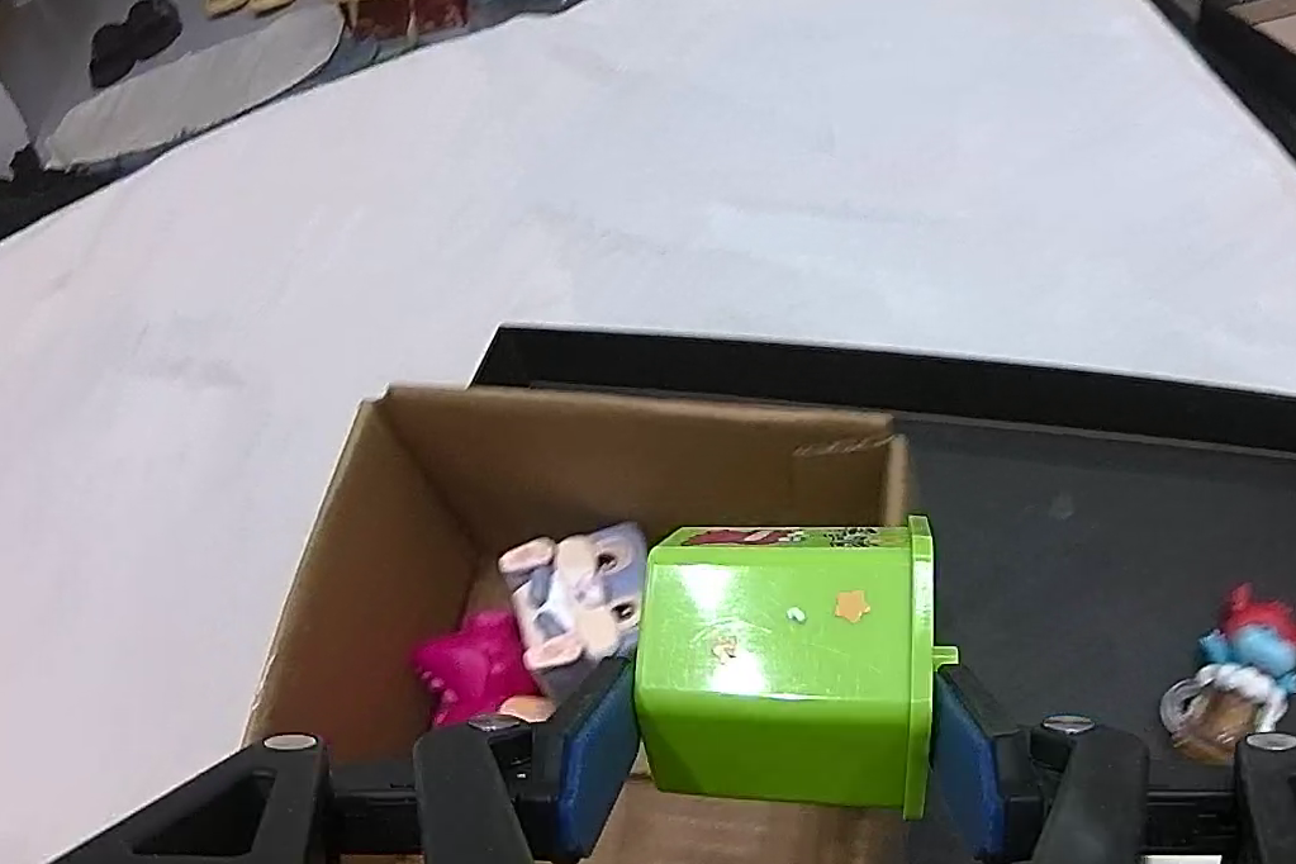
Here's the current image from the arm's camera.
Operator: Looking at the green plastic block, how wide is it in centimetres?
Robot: 4.2 cm or so.
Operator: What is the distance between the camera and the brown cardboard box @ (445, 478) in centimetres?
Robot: Somewhere near 28.1 cm.
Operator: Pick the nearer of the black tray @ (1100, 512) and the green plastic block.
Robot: The green plastic block is the nearer one.
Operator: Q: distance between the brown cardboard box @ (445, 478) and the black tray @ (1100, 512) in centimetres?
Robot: approx 22.2 cm
